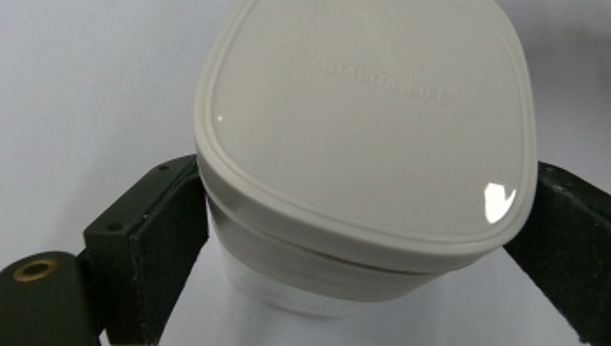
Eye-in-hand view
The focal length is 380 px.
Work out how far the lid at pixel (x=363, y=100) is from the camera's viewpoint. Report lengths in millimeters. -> Around 73 mm.
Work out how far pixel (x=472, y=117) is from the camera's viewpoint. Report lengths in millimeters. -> Around 78 mm.
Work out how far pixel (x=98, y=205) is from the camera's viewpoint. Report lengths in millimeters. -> Around 182 mm.
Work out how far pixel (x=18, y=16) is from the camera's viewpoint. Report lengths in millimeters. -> Around 223 mm.
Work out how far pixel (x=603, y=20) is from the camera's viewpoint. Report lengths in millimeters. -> Around 277 mm.
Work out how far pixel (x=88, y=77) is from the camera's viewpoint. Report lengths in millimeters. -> Around 211 mm.
